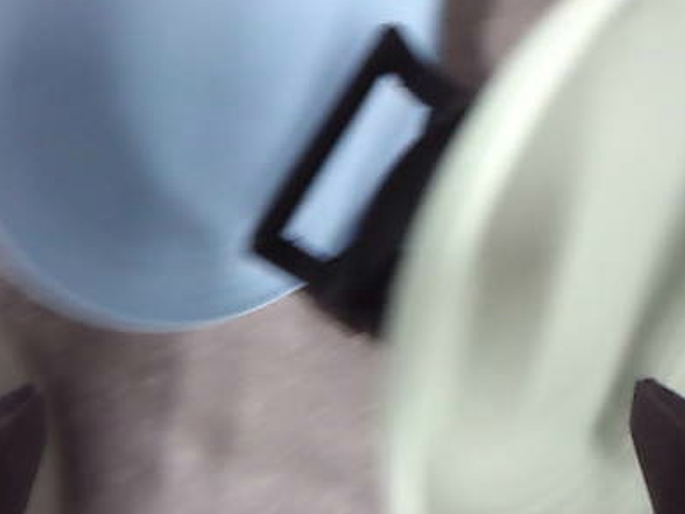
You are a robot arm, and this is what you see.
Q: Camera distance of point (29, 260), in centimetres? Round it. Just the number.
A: 27
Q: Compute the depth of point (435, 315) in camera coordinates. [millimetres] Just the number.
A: 159
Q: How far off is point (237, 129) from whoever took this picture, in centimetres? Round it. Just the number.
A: 32
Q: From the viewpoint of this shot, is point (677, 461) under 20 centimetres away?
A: Yes.
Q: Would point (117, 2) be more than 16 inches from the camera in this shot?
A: No.
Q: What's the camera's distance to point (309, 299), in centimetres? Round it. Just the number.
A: 37
